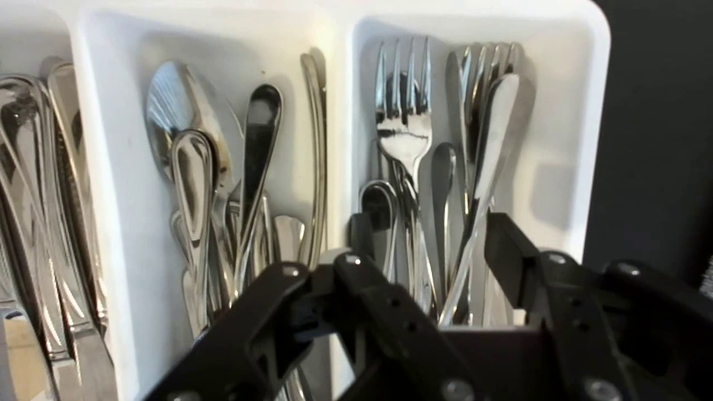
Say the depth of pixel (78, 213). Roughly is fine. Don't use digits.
One hundred eighty-one millimetres.
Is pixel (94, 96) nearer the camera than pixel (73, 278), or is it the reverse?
Pixel (94, 96).
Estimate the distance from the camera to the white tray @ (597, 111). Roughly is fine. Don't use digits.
One hundred fifty-five millimetres.
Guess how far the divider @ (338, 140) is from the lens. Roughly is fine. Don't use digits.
One hundred fifty-seven millimetres.
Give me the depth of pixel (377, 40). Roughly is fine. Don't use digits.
One hundred sixty-six millimetres.
